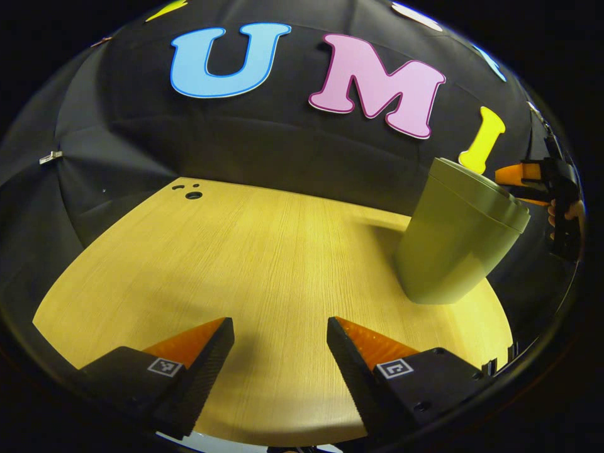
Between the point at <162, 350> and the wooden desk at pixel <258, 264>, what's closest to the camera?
The point at <162, 350>.
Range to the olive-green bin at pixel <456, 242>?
10.6 inches.
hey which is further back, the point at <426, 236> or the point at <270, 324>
The point at <426, 236>.
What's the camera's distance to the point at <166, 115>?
16.6 inches.
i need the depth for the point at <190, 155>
22.3 inches.
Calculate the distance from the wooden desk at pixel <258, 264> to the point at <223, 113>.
18.2 inches.
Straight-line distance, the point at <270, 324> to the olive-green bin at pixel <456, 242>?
13.3 inches.
